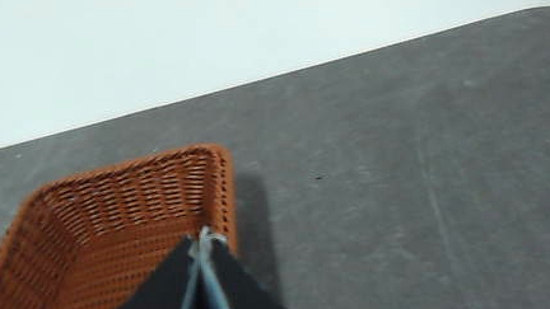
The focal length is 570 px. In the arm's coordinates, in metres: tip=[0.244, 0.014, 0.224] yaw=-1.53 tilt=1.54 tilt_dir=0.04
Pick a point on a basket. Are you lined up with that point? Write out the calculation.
Basket: pixel (107, 247)
Spot straight below the gripper: below the picture
Offset right in the picture ≈ -0.134 m
Offset up in the picture ≈ 0.317 m
Picture right, in the arm's axes = (cos(yaw), sin(yaw)) = (cos(-1.53), sin(-1.53)) = (0.041, -0.999)
Picture up, in the arm's axes = (-sin(yaw), cos(yaw)) = (0.999, 0.041)
Move = offset right × picture right + offset up × picture up = -0.134 × (0.041, -0.999) + 0.317 × (0.999, 0.041) = (0.311, 0.147) m
Goal = tip + move = (0.244, 0.014) + (0.311, 0.147) = (0.555, 0.161) m
Length of the move = √(0.311² + 0.147²) = 0.344 m
Lined up (within 0.02 m)? 0.344 ≥ 0.02, so no
